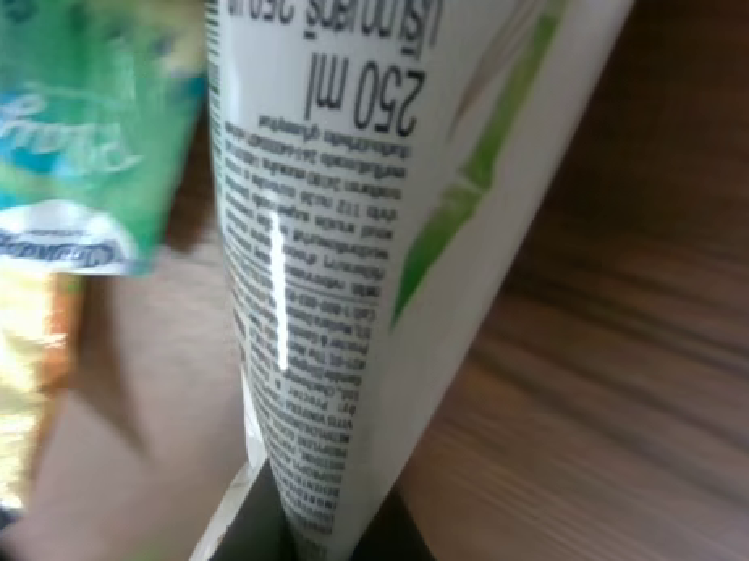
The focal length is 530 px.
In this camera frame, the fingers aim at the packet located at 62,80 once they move up.
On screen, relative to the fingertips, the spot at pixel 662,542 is lower.
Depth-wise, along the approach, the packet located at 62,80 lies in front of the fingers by 0.05 m.
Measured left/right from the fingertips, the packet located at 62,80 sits 0.05 m to the left.
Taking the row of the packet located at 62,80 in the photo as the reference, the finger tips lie below it.
